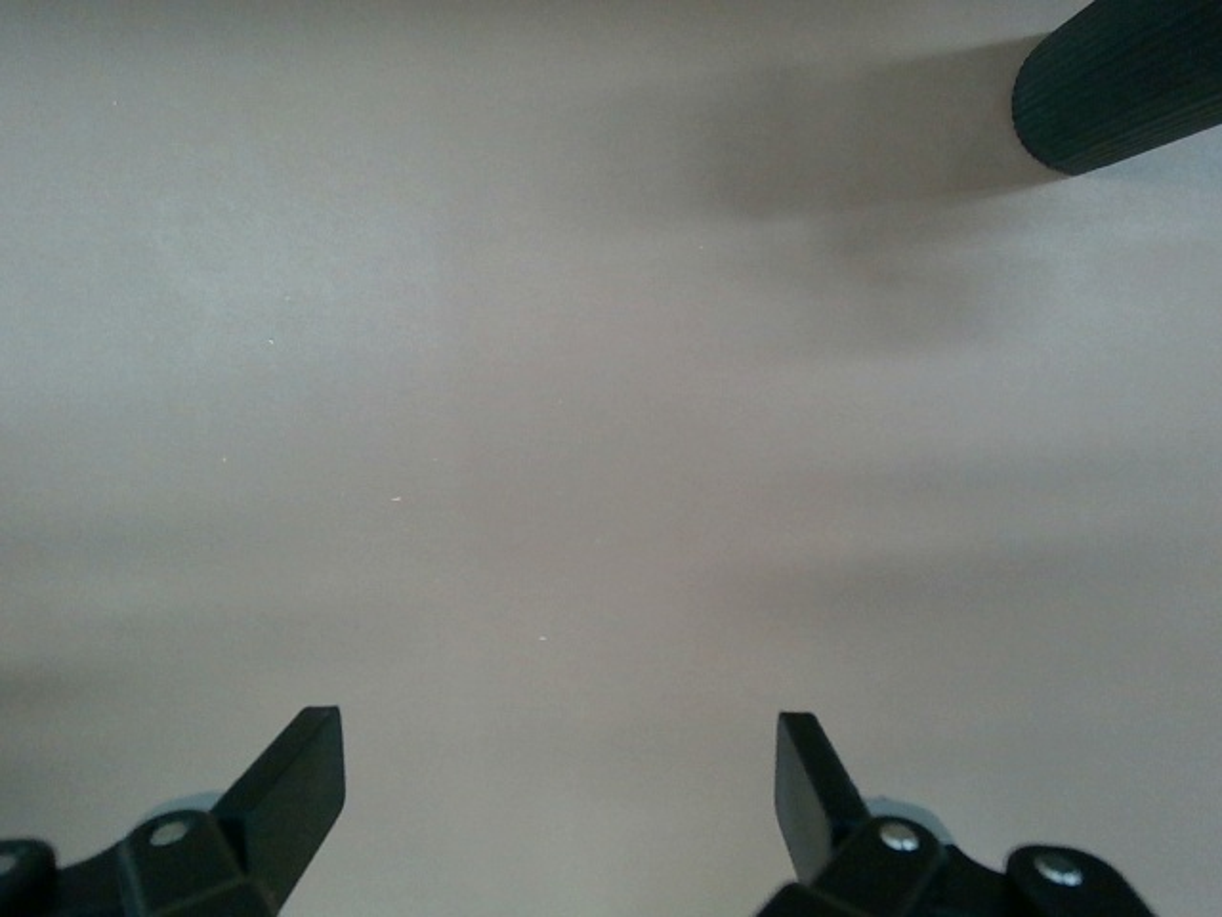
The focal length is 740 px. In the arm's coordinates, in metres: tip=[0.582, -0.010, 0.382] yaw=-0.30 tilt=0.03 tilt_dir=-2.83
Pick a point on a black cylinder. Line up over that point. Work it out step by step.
Black cylinder: at (1127, 81)
Spot straight below the gripper: (607, 474)
Offset right in the picture: about 0.277 m
Offset up in the picture: about 0.224 m
Picture right, in the arm's axes = (cos(yaw), sin(yaw)) = (cos(-0.30), sin(-0.30)) = (0.955, -0.296)
Picture up, in the arm's axes = (-sin(yaw), cos(yaw)) = (0.296, 0.955)
Move = offset right * picture right + offset up * picture up = 0.277 * (0.955, -0.296) + 0.224 * (0.296, 0.955) = (0.331, 0.132) m
Target = tip + move = (0.582, -0.010) + (0.331, 0.132) = (0.913, 0.122) m
Distance to move = sqrt(0.331^2 + 0.132^2) = 0.356 m
Already lined up (within 0.02 m)? 0.356 >= 0.02, so no
